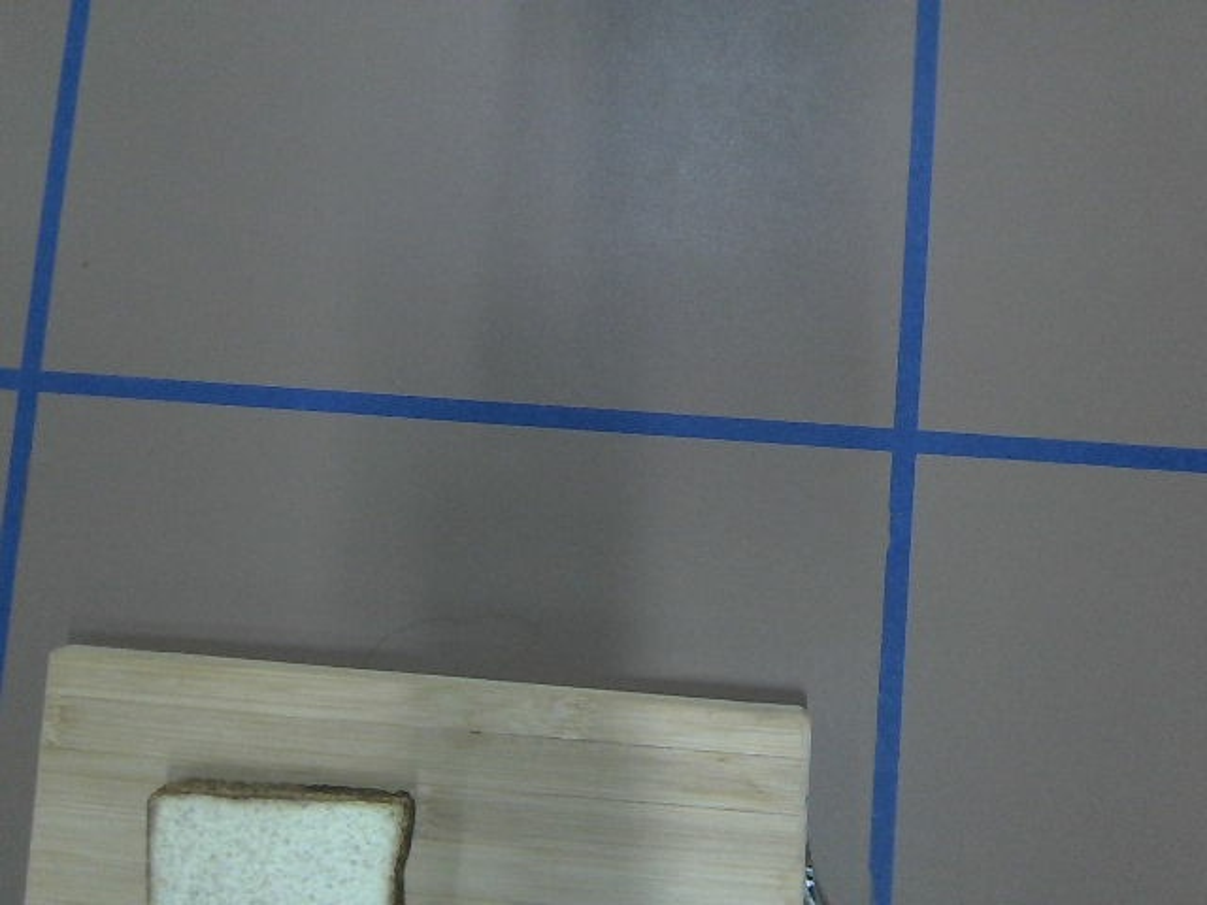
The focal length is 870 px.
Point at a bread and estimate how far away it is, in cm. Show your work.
Pixel: (229, 843)
Edge pixels: (148, 842), (410, 842)
Apparent span = 410 - 148 = 262 px
Physical span ≈ 10.8 cm
Depth = focal length · physical span / apparent span = 870 · 10.8 / 262 = 35.9 cm
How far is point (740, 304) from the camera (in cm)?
39.0
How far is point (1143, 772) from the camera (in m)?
0.36
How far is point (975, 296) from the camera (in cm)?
38.3
